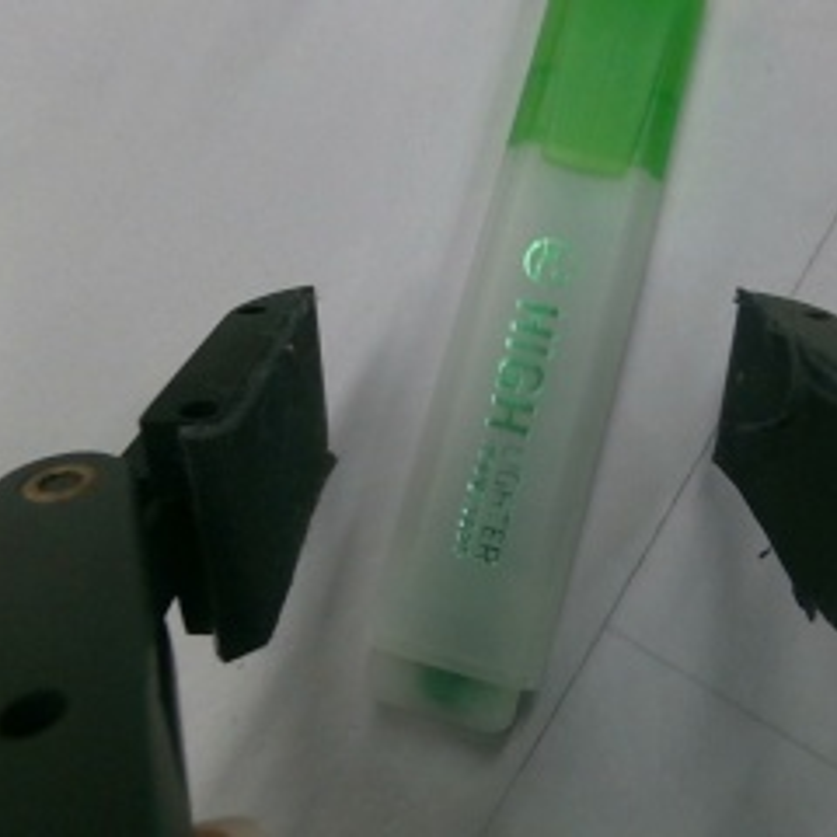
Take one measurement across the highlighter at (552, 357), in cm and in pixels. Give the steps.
True span ≈ 2.4 cm
Endpoints: (455, 333), (617, 373)
Span in pixels = √((617 − 455)² + (373 − 333)²) = 167 px
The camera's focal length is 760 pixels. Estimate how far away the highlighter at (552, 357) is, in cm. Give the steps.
Distance = focal length × true span / span in pixels = 760 × 2.4 / 167 = 10.9 cm
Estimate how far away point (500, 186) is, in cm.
11.1
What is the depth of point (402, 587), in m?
0.102
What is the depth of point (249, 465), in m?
0.079
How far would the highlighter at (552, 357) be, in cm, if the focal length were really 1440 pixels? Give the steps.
Distance = focal length × true span / span in pixels = 1440 × 2.4 / 167 = 20.7 cm
